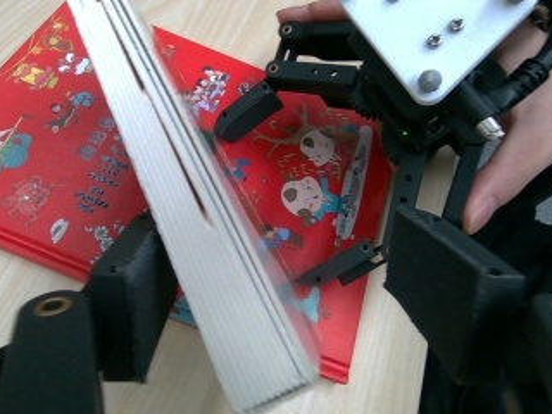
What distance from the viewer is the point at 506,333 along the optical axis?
72 mm

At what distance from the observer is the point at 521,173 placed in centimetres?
17.4

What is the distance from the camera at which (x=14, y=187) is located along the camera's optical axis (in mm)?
185

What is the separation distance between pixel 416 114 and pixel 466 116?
0.021 metres

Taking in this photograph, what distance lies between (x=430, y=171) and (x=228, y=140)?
0.144 meters

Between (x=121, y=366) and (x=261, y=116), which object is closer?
(x=121, y=366)

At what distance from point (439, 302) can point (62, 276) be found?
0.175 meters

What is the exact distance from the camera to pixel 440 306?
82 mm

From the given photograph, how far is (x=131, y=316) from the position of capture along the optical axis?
0.070 m

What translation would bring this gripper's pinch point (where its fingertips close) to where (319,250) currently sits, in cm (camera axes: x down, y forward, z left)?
(1.7, 9.8, -2.2)

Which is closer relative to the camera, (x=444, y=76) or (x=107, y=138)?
(x=444, y=76)

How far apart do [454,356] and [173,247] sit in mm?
63

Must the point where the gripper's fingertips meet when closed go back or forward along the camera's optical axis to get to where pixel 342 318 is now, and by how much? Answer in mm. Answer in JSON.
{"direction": "forward", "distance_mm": 85}

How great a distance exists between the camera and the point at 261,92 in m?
0.205

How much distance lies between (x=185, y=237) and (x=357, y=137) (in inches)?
7.55

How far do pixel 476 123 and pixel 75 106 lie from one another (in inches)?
8.19

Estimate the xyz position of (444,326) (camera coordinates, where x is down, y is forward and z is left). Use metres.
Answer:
(0.025, 0.081, -0.035)

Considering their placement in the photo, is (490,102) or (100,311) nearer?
(100,311)

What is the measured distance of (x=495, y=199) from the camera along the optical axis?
17.1 cm

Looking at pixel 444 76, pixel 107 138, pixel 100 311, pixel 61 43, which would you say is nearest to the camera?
pixel 100 311

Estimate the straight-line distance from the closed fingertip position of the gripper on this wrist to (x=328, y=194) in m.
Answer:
0.121

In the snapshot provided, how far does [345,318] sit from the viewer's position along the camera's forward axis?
19.9cm

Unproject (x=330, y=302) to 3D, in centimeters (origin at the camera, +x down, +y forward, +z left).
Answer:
(5.1, 20.1, -2.8)

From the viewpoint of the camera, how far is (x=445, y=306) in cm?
8.0

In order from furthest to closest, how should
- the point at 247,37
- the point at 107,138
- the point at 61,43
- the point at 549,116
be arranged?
the point at 247,37 → the point at 61,43 → the point at 107,138 → the point at 549,116

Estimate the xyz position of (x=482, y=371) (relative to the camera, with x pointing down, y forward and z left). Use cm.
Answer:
(3.2, 7.5, -4.0)

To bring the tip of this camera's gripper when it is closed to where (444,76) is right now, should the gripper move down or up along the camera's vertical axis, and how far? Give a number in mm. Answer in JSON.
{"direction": "up", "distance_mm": 50}
